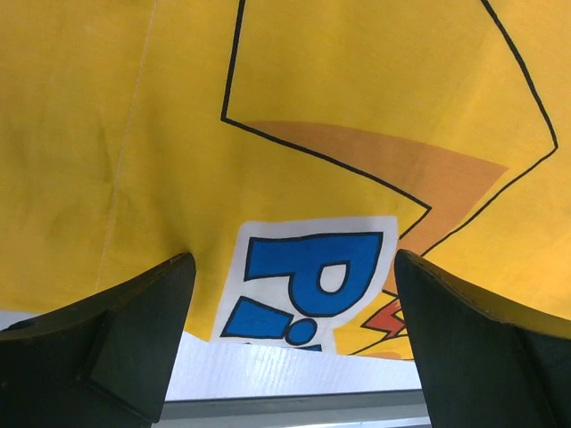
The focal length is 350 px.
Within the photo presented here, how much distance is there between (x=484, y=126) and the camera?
14.7cm

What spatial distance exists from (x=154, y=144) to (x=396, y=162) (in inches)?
3.76

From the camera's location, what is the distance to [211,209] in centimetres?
13.8

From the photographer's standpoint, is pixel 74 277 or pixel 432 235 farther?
pixel 432 235

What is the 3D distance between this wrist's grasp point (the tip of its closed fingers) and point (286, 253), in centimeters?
0.7

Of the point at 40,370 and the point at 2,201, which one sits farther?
the point at 2,201

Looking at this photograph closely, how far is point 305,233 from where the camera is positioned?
15.3cm

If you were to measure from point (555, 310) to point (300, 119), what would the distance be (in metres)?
0.214

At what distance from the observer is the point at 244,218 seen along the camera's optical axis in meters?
0.143

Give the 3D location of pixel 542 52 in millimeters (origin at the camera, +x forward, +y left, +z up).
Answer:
(137, -100, 65)

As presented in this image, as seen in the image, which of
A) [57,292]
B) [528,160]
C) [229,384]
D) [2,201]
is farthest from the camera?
[229,384]

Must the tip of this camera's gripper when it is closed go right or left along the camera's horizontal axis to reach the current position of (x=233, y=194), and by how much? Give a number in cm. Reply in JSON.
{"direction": "left", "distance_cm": 2.3}

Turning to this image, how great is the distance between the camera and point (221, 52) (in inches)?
4.44

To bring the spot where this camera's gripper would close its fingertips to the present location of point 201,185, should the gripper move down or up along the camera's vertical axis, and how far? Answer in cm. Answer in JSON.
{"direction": "up", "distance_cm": 3.0}

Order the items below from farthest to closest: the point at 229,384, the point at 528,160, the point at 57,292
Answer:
the point at 229,384, the point at 528,160, the point at 57,292

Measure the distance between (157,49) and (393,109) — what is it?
8.7 centimetres

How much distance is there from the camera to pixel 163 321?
115 millimetres

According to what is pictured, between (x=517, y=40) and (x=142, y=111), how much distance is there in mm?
142

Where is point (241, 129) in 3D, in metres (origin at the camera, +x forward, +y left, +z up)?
(0.126, 0.018, 0.031)

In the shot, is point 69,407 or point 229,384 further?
point 229,384

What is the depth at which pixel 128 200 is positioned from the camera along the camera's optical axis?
0.424 feet

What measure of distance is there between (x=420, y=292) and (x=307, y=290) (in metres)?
0.064

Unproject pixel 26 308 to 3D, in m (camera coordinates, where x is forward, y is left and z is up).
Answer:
(0.140, 0.107, -0.038)

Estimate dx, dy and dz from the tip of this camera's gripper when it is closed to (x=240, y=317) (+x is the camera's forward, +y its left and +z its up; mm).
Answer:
(19, 25, -31)

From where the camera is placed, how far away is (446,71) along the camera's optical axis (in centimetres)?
13.2

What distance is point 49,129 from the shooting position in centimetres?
11.3

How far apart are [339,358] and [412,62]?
15.7 cm
